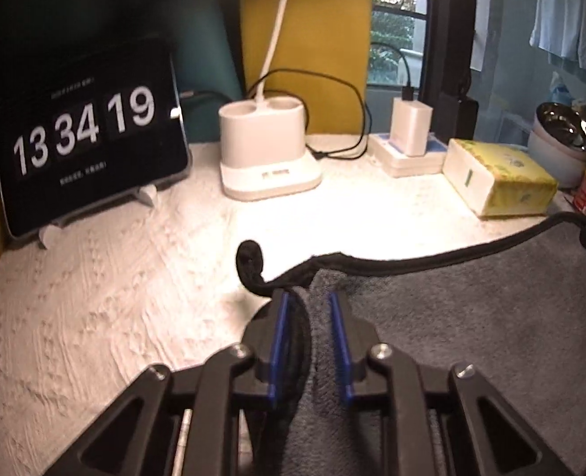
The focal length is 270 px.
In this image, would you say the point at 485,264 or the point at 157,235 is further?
the point at 157,235

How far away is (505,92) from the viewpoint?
147.6 cm

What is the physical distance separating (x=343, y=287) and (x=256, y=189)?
0.144 meters

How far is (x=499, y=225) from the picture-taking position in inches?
8.54

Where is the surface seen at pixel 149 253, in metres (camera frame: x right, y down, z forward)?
(-0.117, 0.013, 0.200)

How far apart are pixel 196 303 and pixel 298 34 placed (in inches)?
10.33

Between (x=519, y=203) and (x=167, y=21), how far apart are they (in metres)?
0.428

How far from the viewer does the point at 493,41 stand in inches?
48.23

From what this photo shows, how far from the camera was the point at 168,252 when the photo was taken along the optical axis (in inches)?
7.94

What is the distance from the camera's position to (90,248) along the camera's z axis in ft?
0.668

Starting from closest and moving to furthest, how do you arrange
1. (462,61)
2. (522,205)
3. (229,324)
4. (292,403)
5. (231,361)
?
(231,361) → (292,403) → (229,324) → (522,205) → (462,61)

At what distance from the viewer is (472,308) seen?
13.9 centimetres

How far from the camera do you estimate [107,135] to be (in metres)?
0.225

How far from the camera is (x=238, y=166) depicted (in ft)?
0.903

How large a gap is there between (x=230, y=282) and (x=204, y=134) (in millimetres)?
226

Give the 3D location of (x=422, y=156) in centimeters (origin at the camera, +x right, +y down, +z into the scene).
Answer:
(14.6, -9.2, 27.4)

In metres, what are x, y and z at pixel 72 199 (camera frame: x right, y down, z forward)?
(-0.238, -0.040, 0.220)

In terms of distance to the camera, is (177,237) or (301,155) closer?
(177,237)

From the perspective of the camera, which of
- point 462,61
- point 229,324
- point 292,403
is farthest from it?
point 462,61

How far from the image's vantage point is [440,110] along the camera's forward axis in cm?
28.7

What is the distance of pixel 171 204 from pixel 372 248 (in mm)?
190

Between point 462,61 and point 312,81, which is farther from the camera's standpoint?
point 462,61

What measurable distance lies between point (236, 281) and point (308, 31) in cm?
24.5
